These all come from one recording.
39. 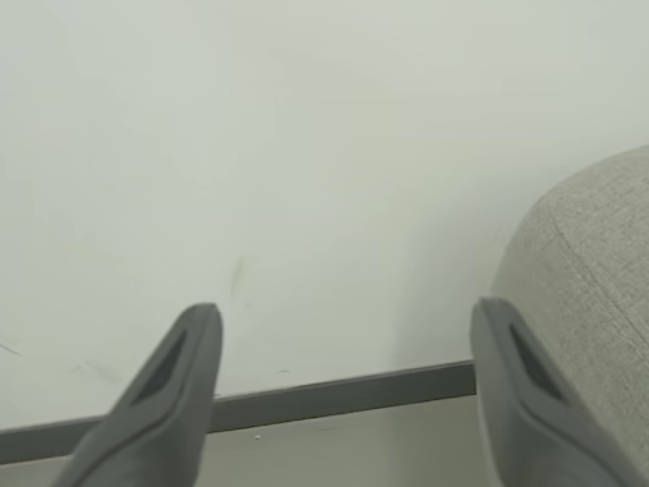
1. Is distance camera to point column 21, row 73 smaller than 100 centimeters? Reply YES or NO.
YES.
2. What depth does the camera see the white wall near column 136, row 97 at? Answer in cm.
About 55.4 centimeters.
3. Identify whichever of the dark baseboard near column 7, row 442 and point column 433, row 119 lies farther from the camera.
The dark baseboard near column 7, row 442.
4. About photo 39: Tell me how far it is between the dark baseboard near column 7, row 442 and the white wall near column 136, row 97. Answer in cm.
About 44.5 centimeters.
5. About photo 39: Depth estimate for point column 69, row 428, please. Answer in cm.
About 71.2 centimeters.
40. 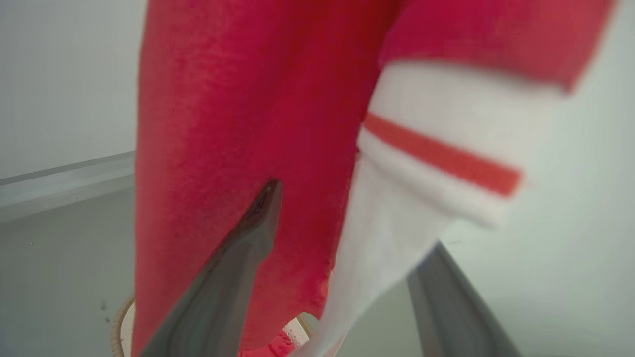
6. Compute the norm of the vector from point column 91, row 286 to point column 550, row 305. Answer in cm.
About 100.0 centimeters.
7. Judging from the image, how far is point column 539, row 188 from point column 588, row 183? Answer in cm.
About 7.4 centimeters.
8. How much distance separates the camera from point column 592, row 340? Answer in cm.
About 48.3 centimeters.
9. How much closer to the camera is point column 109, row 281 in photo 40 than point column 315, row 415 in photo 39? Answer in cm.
18.6 centimeters.
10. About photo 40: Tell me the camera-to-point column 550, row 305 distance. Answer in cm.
About 52.4 centimeters.
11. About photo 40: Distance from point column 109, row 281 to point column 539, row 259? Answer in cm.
About 94.7 centimeters.
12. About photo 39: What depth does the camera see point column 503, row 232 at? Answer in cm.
About 61.6 centimeters.
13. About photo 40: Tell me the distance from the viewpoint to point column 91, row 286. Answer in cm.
About 50.6 centimeters.
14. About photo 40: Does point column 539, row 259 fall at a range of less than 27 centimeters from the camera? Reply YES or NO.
NO.
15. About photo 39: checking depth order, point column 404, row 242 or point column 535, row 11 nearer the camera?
Point column 535, row 11.
